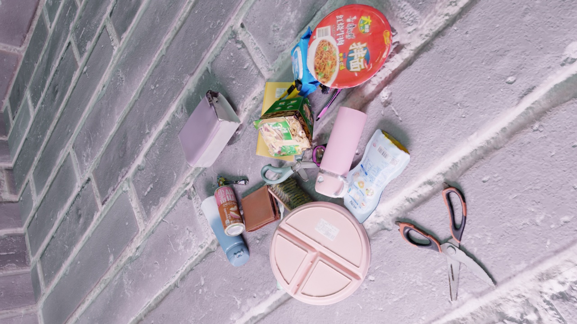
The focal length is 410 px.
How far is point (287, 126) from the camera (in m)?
0.947
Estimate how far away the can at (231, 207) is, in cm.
117.0
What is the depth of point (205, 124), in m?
1.196
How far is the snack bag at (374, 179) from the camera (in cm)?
89.8
